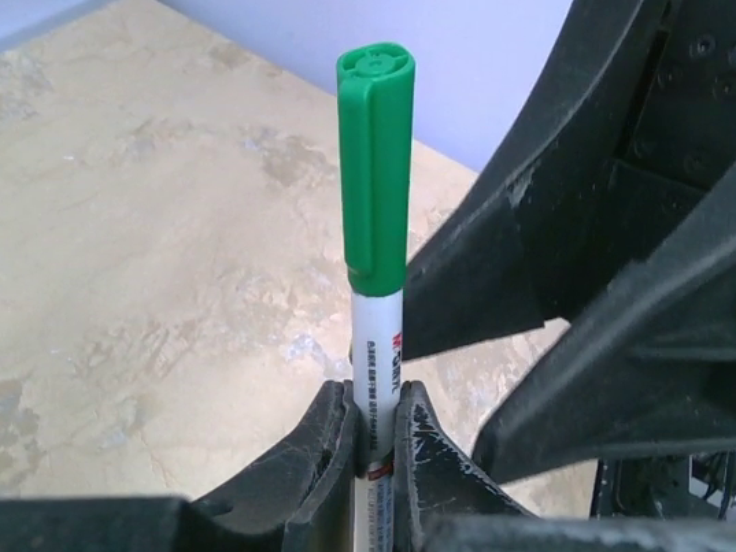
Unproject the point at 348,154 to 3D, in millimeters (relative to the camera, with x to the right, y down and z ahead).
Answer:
(-3, -19, 96)

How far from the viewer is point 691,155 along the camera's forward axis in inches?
5.62

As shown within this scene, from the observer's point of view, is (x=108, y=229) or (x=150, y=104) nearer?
(x=108, y=229)

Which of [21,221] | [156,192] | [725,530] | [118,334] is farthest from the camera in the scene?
[156,192]

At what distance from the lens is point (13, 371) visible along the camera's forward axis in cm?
42.7

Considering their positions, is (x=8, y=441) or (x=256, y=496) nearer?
(x=256, y=496)

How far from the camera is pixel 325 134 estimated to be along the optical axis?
0.693 metres

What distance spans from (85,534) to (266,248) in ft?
1.755

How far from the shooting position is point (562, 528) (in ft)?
0.104

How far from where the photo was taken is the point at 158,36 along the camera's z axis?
718 mm

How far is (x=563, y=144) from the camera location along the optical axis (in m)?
0.140

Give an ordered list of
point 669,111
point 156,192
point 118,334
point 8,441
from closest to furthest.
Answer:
point 669,111
point 8,441
point 118,334
point 156,192

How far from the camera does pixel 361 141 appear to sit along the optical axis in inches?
3.67

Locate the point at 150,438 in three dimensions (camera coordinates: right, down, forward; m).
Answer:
(-0.152, 0.115, 0.422)

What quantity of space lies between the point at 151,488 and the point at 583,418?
36.5 centimetres

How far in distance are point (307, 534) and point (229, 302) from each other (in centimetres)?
47.0

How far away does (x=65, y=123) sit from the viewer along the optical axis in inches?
23.21

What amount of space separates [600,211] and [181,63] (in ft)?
2.117

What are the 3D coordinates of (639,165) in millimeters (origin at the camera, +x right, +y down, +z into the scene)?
(72, -30, 153)

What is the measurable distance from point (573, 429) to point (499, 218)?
0.169 ft

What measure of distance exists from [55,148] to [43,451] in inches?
11.64

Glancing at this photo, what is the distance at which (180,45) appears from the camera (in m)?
0.718

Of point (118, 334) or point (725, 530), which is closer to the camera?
point (725, 530)
